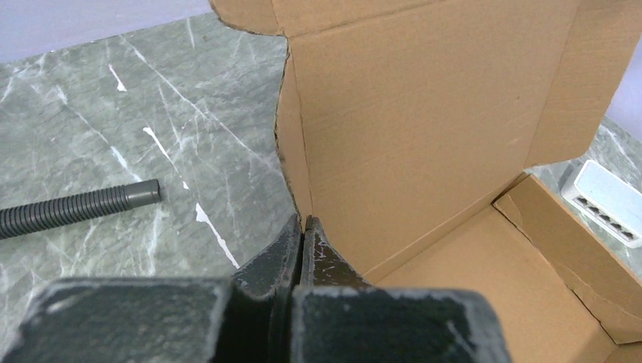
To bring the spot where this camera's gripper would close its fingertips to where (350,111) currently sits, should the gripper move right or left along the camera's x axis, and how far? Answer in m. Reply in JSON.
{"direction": "right", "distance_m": 0.022}

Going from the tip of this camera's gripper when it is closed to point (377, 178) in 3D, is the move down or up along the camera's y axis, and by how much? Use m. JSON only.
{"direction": "up", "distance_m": 0.021}

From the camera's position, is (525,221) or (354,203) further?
(525,221)

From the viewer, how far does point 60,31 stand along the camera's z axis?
38.0 centimetres

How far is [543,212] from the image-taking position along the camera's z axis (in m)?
0.338

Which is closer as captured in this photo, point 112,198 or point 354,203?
point 354,203

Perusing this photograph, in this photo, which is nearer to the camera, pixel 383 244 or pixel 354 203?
pixel 354 203

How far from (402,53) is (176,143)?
0.892 ft

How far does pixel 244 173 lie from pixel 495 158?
0.247 metres

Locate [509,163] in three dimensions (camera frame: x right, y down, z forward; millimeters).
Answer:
(188, -20, 321)

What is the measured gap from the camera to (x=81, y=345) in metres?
0.030

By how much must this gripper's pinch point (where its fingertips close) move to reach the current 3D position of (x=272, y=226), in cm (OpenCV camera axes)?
(-4.1, 2.5, 17.5)

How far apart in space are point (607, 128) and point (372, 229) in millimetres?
503

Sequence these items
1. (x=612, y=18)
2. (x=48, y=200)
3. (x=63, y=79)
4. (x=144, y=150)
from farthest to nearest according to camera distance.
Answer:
(x=63, y=79) → (x=144, y=150) → (x=48, y=200) → (x=612, y=18)

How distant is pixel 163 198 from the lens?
319 millimetres

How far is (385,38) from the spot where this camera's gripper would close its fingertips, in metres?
0.095

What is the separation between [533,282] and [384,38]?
1.043 ft

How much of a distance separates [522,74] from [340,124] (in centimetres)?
17.6

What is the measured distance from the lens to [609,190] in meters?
0.404

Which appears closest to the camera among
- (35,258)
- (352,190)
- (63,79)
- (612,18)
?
(352,190)

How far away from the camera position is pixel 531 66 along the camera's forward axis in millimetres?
250

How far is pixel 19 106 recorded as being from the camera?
1.122 feet

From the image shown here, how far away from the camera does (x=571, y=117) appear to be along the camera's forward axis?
30.0 centimetres

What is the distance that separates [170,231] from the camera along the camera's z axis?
304 mm

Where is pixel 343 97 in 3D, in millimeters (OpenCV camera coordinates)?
(11, -42, 159)

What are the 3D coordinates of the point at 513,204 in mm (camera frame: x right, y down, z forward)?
(216, 23, 363)

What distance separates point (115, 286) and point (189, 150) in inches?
13.47
